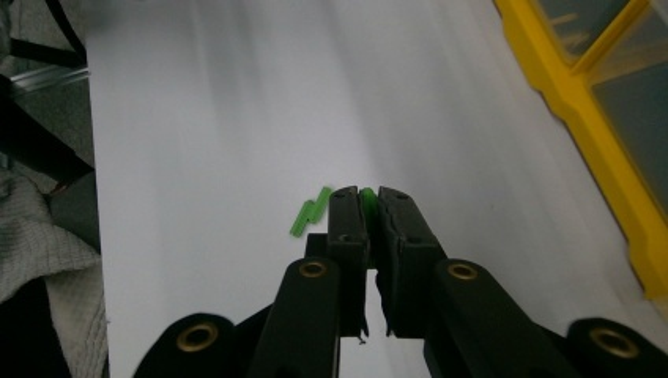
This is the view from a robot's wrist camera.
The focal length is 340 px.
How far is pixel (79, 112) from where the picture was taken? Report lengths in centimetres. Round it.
About 93 centimetres.
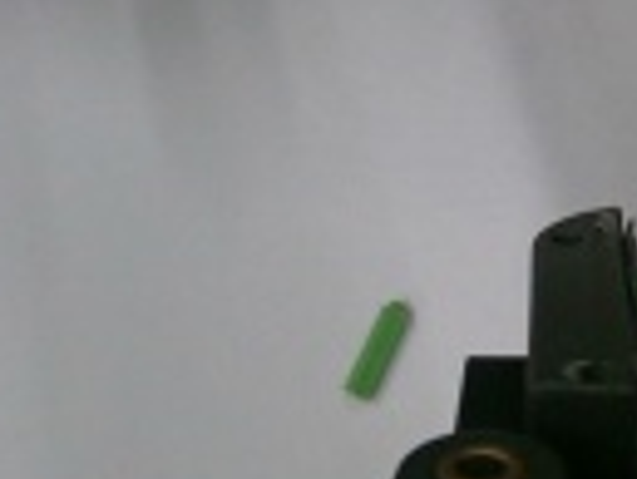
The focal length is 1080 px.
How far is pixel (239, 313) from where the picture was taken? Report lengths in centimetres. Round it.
About 29 centimetres.
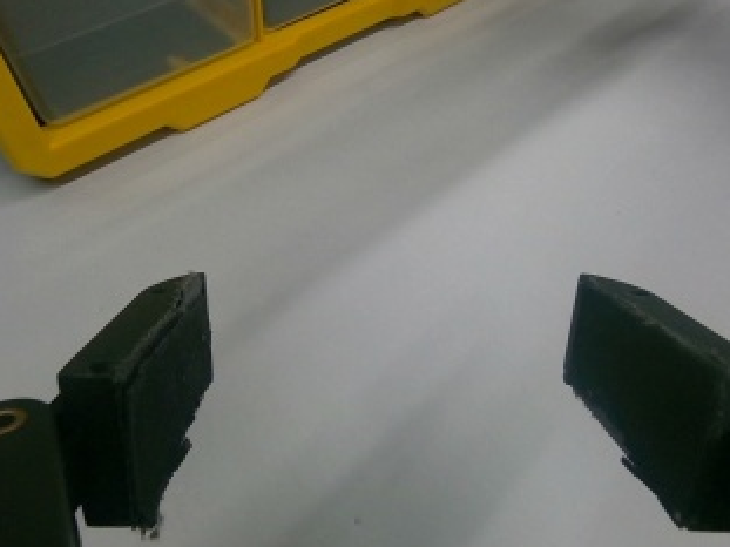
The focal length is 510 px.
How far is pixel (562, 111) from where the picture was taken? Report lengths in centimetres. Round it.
About 29 centimetres.
